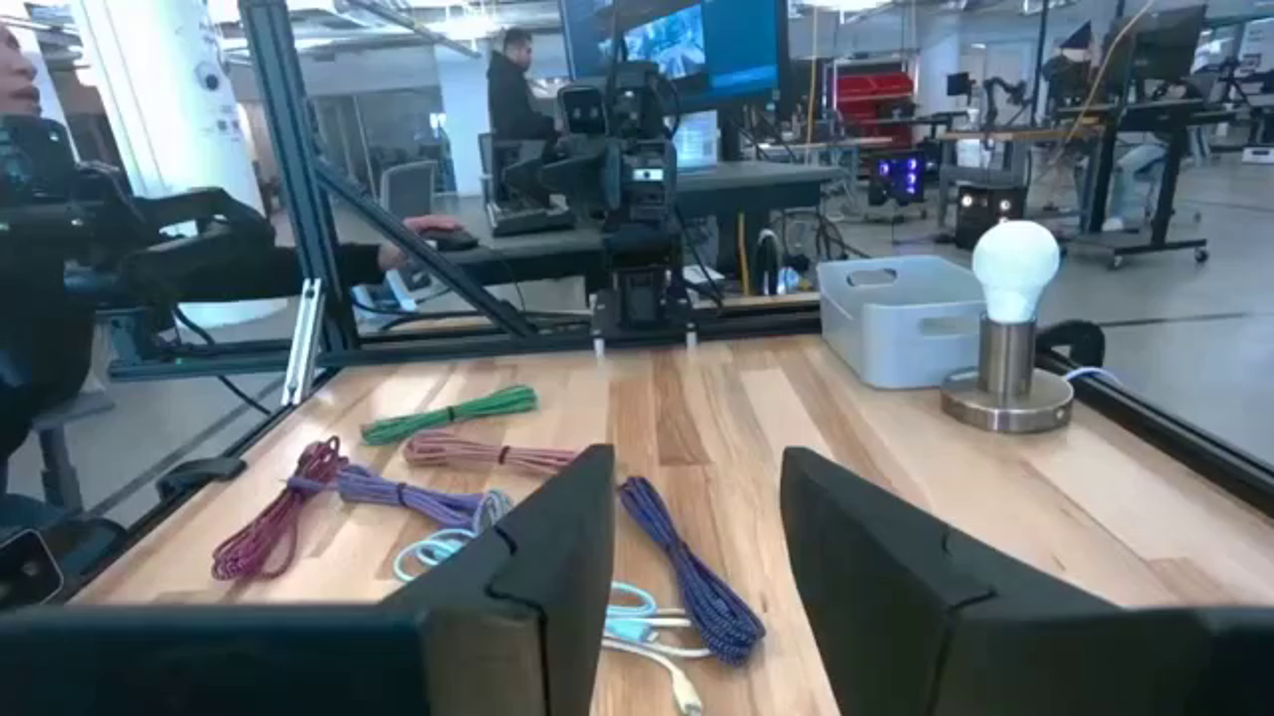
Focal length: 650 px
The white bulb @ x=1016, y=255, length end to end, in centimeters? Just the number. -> 7.8
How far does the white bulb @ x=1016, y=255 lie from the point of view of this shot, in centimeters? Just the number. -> 48.5
